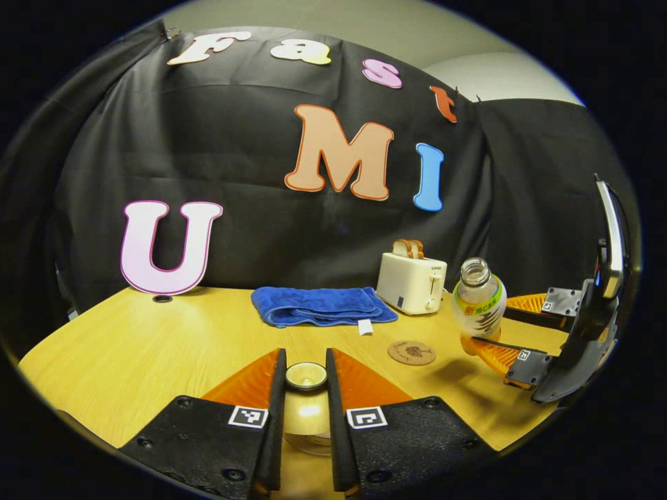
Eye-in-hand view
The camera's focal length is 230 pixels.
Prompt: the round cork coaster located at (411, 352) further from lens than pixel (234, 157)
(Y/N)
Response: N

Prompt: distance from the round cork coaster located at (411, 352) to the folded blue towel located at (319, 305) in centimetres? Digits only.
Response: 22.7

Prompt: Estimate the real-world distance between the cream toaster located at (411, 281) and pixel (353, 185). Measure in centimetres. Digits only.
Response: 35.5

